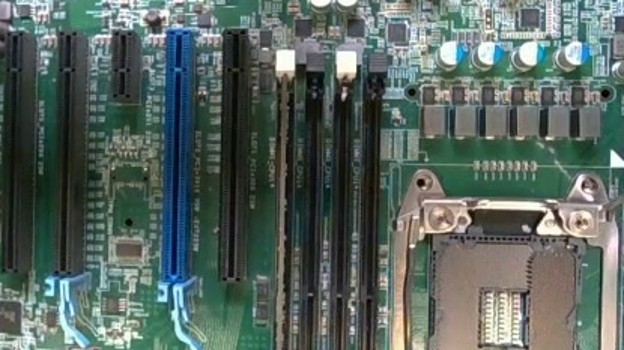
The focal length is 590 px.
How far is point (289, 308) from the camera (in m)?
0.214
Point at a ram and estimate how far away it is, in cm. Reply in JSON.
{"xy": [280, 262], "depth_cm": 20.9}
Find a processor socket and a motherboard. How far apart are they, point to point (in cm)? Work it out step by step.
Processor socket: pixel (507, 308), depth ≈ 20.8 cm
Motherboard: pixel (119, 188), depth ≈ 22.3 cm
Gap in the image plane ≈ 14.6 cm
Depth gap = 22.3 − 20.8 = 1.5 cm
Straight-line distance = √(gap in the image plane² + depth gap²) = √(14.6² + 1.5²) = 14.7 cm
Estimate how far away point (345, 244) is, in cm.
21.2
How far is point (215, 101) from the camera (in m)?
0.220
